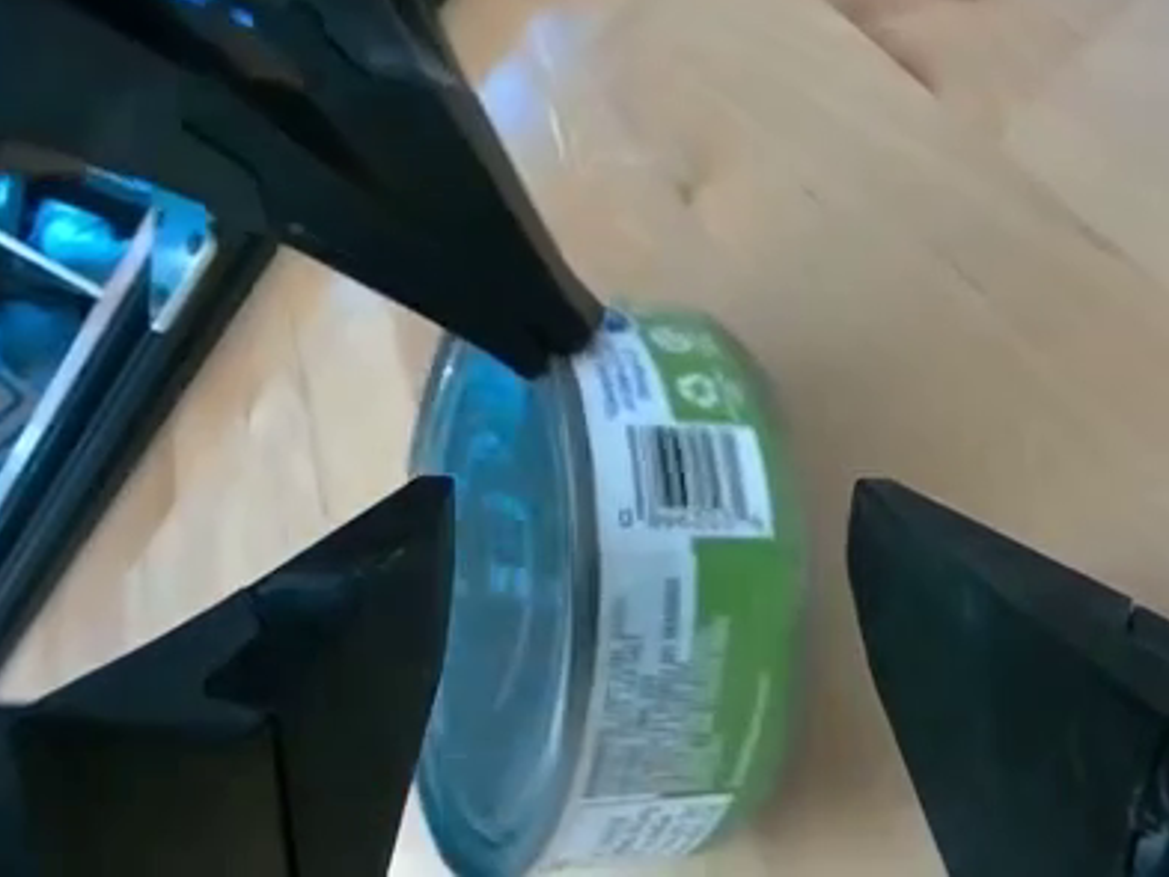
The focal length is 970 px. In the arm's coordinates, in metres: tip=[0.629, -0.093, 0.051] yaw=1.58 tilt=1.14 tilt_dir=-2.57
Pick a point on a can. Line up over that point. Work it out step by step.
Can: at (623, 610)
Spot straight below the gripper: (666, 522)
Gap right in the image ≈ -0.005 m
Gap up in the image ≈ -0.010 m
Image right, in the arm's axes = (cos(yaw), sin(yaw)) = (cos(1.58), sin(1.58)) = (-0.009, 1.000)
Image up, in the arm's axes = (-sin(yaw), cos(yaw)) = (-1.000, -0.009)
Move = gap right * image right + gap up * image up = -0.005 * (-0.009, 1.000) + (-0.010) * (-1.000, -0.009) = (0.010, -0.005) m
New position = tip + move = (0.629, -0.093) + (0.010, -0.005) = (0.639, -0.098) m
Length of the move = sqrt(0.010^2 + (-0.005)^2) = 0.011 m
Lined up before moving (within 0.02 m)? 0.011 < 0.02, so yes
